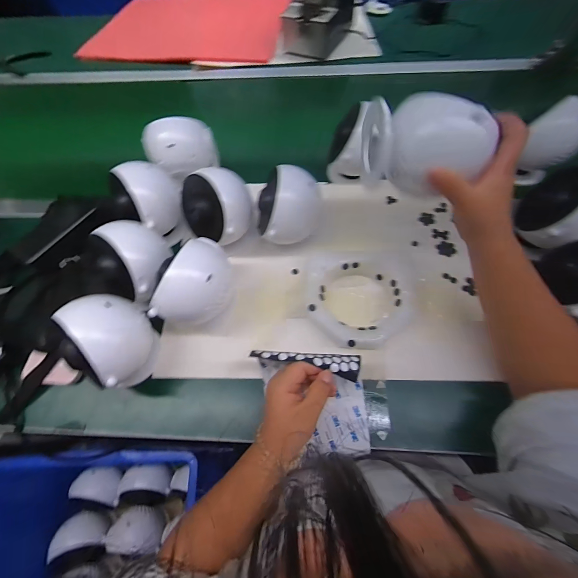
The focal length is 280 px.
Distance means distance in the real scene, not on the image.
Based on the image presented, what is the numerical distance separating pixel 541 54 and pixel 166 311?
0.993 metres

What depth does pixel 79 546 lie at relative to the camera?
1.908 feet

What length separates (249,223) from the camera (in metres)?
0.434

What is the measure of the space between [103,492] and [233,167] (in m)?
1.054

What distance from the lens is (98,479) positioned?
0.628 m

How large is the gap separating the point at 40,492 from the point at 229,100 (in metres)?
1.212

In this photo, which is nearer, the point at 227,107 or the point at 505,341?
the point at 505,341

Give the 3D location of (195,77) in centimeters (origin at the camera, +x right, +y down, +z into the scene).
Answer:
(-23.8, -54.1, 72.6)

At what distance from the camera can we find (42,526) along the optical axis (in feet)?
1.910

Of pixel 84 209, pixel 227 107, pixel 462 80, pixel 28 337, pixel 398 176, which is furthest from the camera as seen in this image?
pixel 227 107

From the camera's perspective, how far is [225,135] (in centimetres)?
108.3

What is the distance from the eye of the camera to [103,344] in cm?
30.6

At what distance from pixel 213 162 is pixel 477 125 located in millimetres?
393

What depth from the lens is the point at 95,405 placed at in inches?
14.60

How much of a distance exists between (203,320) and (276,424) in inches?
5.96

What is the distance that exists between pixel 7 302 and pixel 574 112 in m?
0.880

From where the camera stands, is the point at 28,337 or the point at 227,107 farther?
the point at 227,107

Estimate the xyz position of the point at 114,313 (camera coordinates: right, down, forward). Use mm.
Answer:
(-197, 27, 321)

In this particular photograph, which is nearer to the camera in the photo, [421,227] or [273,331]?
[273,331]

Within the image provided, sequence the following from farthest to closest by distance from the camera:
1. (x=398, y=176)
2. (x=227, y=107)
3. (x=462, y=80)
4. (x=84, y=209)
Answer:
1. (x=227, y=107)
2. (x=462, y=80)
3. (x=84, y=209)
4. (x=398, y=176)

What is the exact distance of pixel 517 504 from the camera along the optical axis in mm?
233

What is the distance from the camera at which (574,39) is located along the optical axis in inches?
25.62

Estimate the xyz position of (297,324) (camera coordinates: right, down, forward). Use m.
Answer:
(0.012, 0.050, 0.405)
